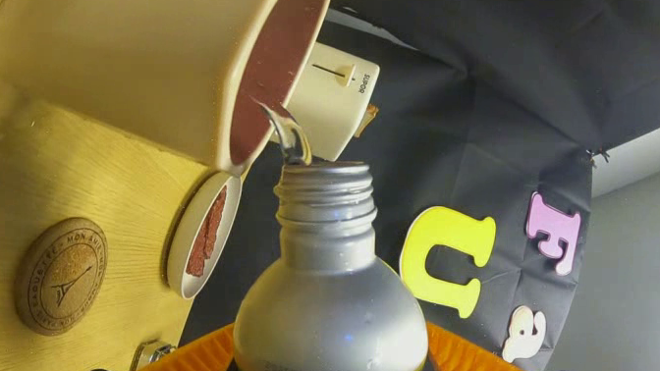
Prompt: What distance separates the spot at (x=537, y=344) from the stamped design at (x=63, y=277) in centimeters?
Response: approx. 125.0 centimeters

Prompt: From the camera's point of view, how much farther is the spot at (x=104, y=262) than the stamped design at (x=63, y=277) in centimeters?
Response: approx. 4.6 centimeters

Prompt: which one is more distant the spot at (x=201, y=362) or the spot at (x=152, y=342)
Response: the spot at (x=152, y=342)

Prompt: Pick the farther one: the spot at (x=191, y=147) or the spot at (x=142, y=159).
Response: the spot at (x=142, y=159)

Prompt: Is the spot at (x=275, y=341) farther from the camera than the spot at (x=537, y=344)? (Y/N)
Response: N

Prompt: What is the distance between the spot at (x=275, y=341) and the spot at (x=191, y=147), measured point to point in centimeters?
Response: approx. 6.4 centimeters

